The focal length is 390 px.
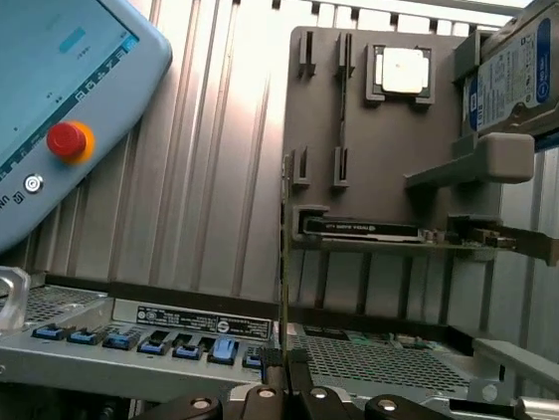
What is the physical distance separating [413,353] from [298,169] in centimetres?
17.9

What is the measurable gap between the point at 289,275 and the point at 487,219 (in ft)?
0.591

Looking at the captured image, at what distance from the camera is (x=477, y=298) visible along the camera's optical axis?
38.2 cm

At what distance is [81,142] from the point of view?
0.320 meters

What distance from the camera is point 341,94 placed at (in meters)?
0.377

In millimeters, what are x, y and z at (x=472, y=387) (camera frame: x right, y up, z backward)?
(109, -100, -222)

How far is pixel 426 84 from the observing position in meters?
0.369

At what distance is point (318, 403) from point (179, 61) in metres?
0.359

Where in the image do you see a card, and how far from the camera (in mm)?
(365, 230), 297 mm

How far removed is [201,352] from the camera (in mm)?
237

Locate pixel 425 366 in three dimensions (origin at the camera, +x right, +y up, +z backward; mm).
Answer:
(101, -109, -274)

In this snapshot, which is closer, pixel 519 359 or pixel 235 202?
pixel 519 359

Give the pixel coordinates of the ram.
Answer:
(285, 255)

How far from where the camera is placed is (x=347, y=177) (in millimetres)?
371

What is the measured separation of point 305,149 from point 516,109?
167mm

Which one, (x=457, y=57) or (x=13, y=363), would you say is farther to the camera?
(x=457, y=57)

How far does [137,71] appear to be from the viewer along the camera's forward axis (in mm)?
340

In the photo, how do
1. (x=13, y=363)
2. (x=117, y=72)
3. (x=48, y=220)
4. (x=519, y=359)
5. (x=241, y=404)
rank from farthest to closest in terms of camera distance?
(x=48, y=220)
(x=117, y=72)
(x=519, y=359)
(x=13, y=363)
(x=241, y=404)

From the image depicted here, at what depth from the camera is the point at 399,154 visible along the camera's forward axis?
0.376 meters
